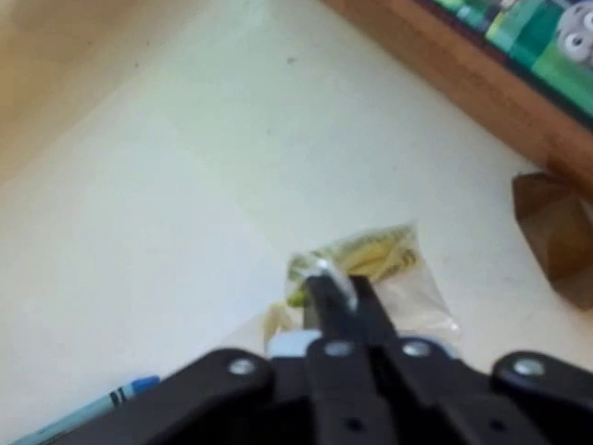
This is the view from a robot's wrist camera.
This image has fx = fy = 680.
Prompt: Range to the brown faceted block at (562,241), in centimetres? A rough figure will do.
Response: 31 cm

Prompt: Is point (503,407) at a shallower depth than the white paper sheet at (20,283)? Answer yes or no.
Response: yes

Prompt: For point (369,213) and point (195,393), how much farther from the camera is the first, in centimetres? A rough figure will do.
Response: 22 cm

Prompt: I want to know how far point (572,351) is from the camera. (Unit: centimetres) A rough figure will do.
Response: 32 cm

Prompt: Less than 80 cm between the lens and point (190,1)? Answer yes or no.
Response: yes

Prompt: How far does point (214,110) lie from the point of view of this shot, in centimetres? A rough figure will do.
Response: 35 cm

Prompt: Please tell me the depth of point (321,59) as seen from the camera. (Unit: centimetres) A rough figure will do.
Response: 35 cm

